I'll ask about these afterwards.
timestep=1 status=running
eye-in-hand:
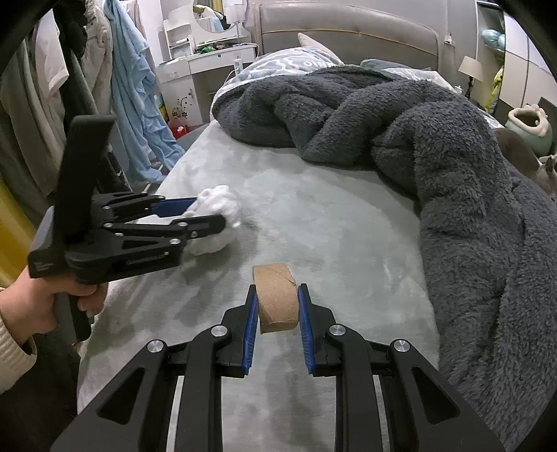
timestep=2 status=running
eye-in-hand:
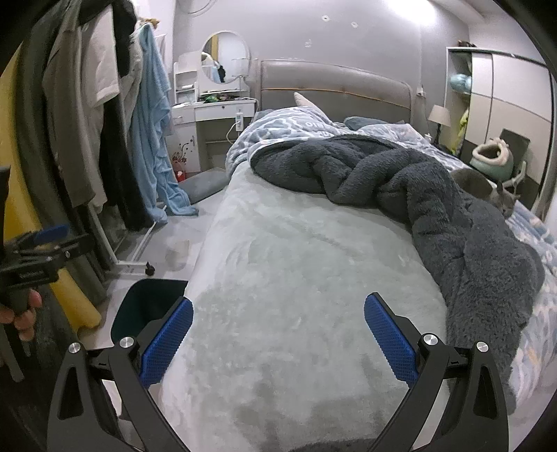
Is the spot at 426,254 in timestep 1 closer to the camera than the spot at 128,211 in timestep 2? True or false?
true
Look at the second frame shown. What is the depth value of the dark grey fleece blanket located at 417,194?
335 millimetres
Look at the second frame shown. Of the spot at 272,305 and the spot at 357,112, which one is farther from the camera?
the spot at 357,112
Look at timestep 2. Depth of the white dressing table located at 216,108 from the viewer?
1443 millimetres
